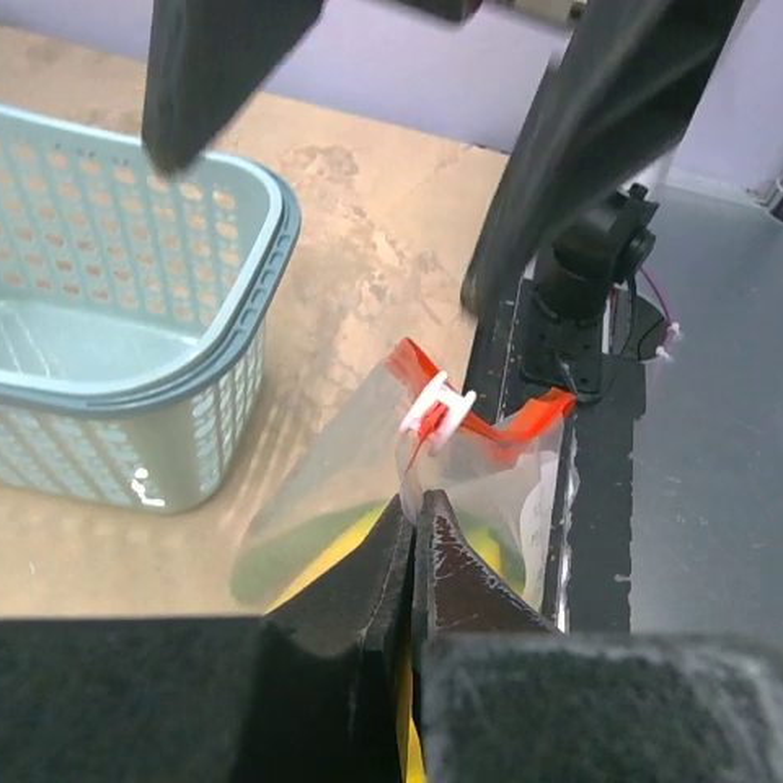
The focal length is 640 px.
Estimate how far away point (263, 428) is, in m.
0.478
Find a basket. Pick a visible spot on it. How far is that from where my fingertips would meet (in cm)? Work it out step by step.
Where the fingertips would meet: pixel (420, 504), depth: about 14.8 cm
Basket: pixel (100, 292), depth: about 48.9 cm
Forward = object depth - fingertip depth = 48.9 - 14.8 = 34.1 cm
Right of the fingertips: about -26.8 cm
Down from the fingertips: about -10.6 cm
Total distance = sqrt(forward^2 + right^2 + down^2) = sqrt(34.1^2 + (-26.8)^2 + (-10.6)^2) = 44.6 cm
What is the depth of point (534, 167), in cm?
11.4
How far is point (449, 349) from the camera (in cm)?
55.7
